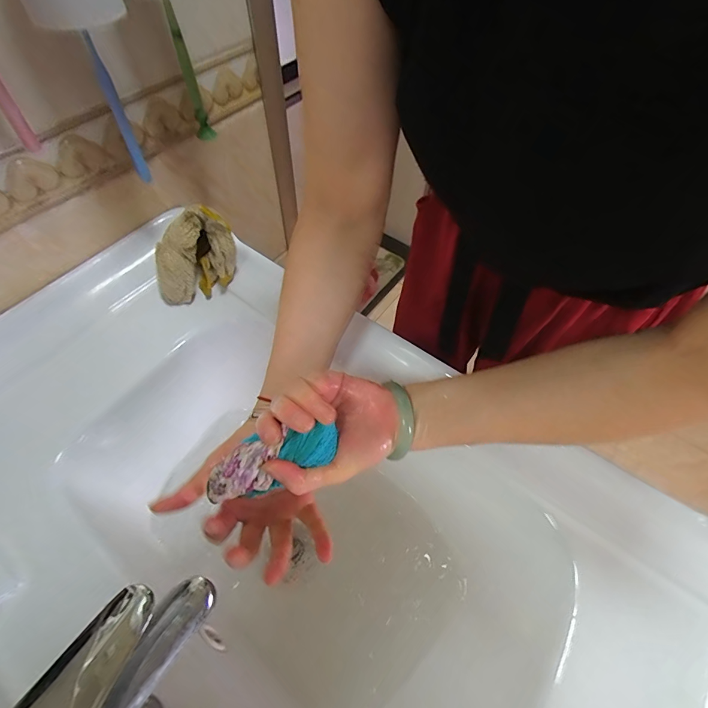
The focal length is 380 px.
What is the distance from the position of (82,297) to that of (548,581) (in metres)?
0.60

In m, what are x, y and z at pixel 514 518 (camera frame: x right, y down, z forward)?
(0.168, 0.172, 0.396)

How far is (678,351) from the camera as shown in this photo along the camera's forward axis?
240 millimetres

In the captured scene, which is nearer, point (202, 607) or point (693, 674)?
point (202, 607)

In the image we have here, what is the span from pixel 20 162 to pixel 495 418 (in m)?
0.52

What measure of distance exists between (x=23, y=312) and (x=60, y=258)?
75 millimetres

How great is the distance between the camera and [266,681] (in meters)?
0.33

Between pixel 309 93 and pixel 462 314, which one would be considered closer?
pixel 309 93

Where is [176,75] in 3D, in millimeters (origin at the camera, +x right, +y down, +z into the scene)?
(-214, -335, 456)

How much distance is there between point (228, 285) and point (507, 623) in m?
0.48

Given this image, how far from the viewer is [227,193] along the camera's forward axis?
1.988 feet

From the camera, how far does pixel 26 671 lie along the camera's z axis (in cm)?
30.0

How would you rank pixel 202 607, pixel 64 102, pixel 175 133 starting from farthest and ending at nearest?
1. pixel 175 133
2. pixel 64 102
3. pixel 202 607

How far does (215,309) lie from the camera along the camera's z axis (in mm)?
491

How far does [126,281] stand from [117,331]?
0.222 ft

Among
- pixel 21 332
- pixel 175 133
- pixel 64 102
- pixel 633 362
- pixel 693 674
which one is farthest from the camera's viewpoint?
pixel 175 133

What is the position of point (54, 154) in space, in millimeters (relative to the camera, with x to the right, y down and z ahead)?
(-315, -210, 397)

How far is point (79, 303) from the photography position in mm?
461

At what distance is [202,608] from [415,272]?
20.59 inches

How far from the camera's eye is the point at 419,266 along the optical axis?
0.60 m

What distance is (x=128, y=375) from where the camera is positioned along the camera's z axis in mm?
440

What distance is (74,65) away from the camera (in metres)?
0.36

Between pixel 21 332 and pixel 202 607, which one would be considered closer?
pixel 202 607
